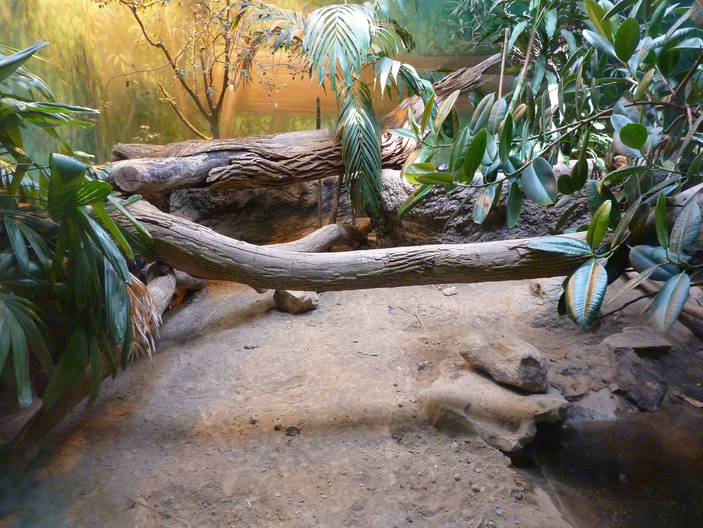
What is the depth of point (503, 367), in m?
1.635
